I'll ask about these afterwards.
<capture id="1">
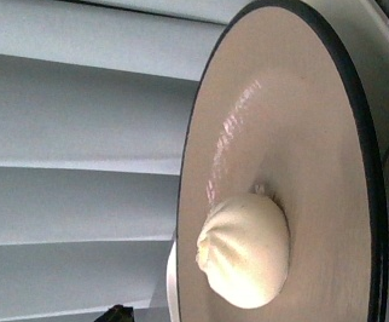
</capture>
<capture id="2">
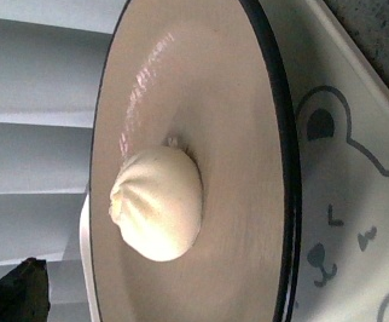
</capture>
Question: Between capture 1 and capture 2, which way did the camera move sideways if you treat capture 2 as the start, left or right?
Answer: Left.

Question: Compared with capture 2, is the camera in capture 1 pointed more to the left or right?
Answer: Left.

